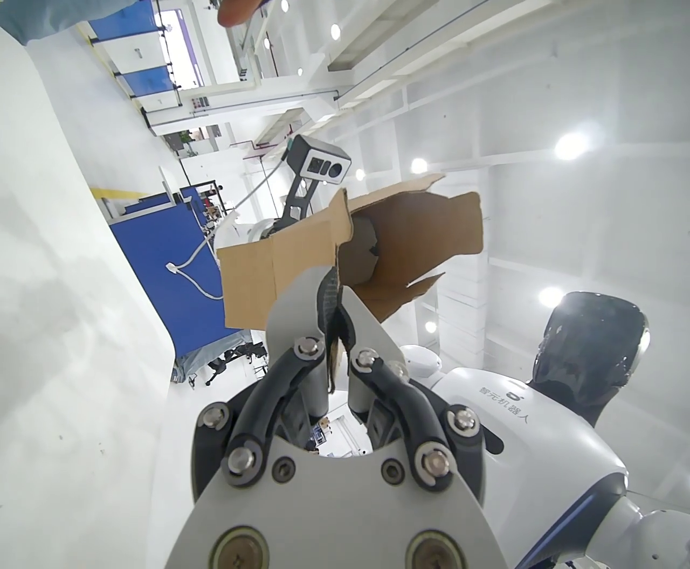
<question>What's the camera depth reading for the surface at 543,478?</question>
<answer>Somewhere near 30 centimeters.</answer>
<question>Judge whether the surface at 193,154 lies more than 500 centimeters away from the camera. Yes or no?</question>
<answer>Yes</answer>
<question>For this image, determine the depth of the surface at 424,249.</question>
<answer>Depth: 19 centimeters.</answer>
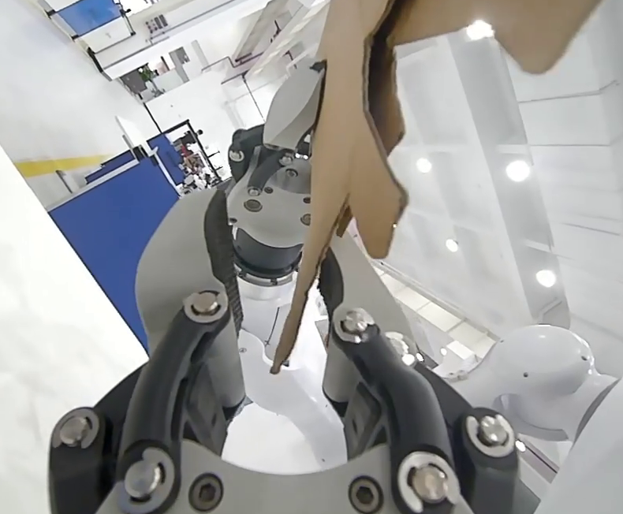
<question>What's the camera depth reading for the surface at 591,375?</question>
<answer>Somewhere near 47 centimeters.</answer>
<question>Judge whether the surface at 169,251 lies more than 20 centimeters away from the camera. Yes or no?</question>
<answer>No</answer>
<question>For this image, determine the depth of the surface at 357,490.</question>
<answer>Depth: 6 centimeters.</answer>
